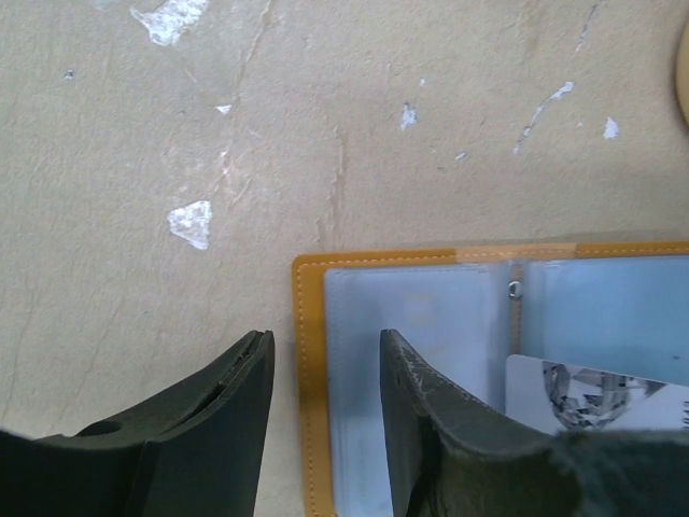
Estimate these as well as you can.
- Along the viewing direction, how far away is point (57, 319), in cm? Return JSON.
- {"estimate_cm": 17.2}
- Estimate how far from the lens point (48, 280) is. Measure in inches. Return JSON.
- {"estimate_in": 6.7}
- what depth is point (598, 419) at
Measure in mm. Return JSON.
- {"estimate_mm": 130}
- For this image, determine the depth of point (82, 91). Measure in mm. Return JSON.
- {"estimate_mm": 161}
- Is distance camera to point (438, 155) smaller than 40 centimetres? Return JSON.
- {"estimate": true}
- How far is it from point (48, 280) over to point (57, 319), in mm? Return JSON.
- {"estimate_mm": 15}
